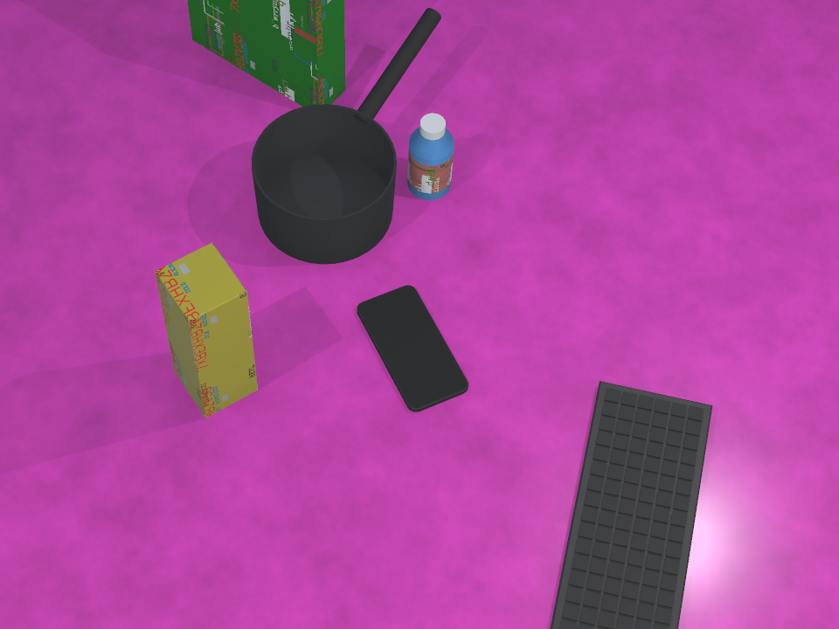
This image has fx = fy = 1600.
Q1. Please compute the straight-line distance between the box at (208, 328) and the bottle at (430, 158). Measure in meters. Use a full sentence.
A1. The segment joining the box at (208, 328) and the bottle at (430, 158) has a length of 0.39 m.

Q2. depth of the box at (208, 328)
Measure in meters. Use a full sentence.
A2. From where the picture was taken, the box at (208, 328) is about 1.65 m away.

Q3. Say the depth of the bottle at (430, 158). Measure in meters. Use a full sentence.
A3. The depth of the bottle at (430, 158) is 1.89 m.

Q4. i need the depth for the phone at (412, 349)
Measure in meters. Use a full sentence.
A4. Relative to the camera, the phone at (412, 349) sits at a depth of 1.84 m.

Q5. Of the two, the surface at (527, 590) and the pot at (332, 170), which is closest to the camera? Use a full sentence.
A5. Depth-wise, of the surface at (527, 590) and the pot at (332, 170), the nearer is the surface at (527, 590).

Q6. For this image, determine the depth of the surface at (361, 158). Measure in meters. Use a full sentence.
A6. The surface at (361, 158) sits 1.97 m from the camera.

